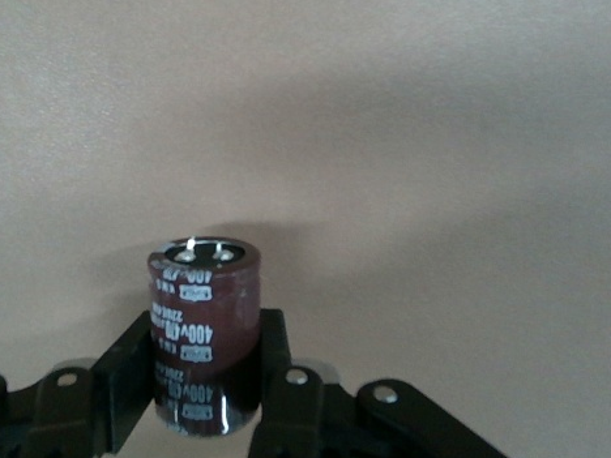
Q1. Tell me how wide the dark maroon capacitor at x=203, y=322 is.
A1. 2.7 centimeters

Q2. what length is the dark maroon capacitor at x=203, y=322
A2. 5.1 centimeters

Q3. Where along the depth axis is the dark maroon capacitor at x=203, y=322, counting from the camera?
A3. 12.1 centimeters

